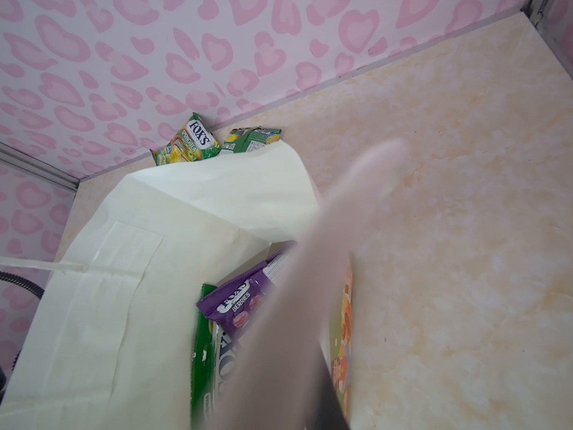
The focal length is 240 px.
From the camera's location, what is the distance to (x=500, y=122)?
1.078ft

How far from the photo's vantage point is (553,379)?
0.224m

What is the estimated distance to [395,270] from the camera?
1.051ft

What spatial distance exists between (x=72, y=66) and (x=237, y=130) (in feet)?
1.078

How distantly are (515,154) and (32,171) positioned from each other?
1.095m

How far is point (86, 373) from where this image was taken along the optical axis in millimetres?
172

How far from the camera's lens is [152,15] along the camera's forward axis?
42.2 centimetres

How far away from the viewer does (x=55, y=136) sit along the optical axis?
65.1 cm

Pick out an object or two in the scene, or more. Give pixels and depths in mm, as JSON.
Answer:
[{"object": "purple snack", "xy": [237, 301], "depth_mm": 263}]

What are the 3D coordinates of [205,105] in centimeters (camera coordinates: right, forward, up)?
(-18.6, 57.5, 23.8)

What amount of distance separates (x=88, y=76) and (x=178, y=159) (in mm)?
217

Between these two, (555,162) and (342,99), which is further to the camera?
(342,99)

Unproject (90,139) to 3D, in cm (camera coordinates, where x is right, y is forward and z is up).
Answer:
(-50.5, 66.2, 18.2)

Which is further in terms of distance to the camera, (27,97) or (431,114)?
(27,97)

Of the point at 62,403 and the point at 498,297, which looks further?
the point at 498,297

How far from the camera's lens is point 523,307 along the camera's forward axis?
0.252 metres

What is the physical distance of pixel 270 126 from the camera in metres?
0.517

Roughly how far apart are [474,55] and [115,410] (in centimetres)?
61.8
